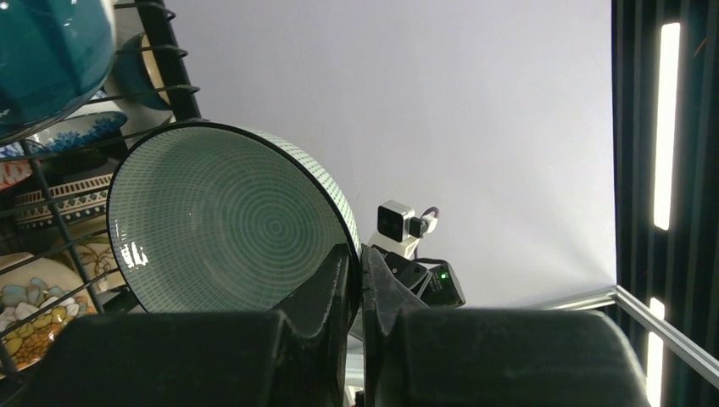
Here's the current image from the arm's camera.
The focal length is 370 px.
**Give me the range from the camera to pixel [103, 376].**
3.0 cm

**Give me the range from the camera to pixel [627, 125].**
245.2 cm

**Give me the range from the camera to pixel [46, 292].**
24.7 cm

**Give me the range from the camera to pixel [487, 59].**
75.5 cm

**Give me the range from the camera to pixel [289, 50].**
74.3 cm

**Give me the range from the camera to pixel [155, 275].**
17.3 cm

